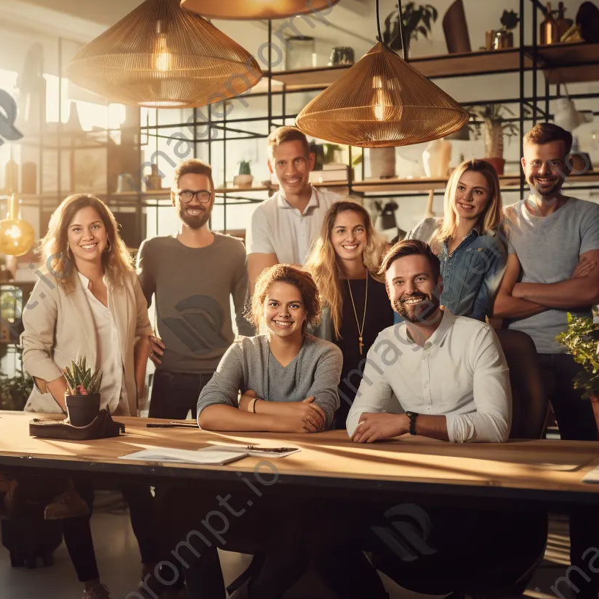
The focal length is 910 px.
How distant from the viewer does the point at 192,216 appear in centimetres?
368

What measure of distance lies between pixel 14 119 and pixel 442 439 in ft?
17.4

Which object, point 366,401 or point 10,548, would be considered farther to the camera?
point 10,548

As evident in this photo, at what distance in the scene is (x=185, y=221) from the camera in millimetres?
3703

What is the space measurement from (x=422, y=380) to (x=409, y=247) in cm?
39

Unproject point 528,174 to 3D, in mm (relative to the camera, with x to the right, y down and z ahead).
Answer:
(862, -469, 3421)

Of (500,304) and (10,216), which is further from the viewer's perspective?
(10,216)

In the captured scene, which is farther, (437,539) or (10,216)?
(10,216)

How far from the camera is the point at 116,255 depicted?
334cm

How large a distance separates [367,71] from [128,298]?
1.22 meters

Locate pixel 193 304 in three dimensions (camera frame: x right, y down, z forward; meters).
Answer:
(-0.44, 0.02, 3.71)

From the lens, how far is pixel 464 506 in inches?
78.4

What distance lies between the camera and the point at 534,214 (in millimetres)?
3445

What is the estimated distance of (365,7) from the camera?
24.1 feet

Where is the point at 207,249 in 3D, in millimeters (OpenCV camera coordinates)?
(-382, -208, 3771)

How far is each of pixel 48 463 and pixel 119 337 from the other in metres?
0.97

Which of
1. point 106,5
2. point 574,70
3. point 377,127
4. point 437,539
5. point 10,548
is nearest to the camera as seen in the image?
point 437,539

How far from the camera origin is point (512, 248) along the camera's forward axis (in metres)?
3.43

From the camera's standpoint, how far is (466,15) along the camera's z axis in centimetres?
758

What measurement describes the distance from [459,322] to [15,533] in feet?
7.94

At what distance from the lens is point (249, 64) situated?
2767 mm

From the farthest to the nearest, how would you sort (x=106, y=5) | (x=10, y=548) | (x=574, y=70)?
1. (x=106, y=5)
2. (x=574, y=70)
3. (x=10, y=548)

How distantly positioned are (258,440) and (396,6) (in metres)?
5.41
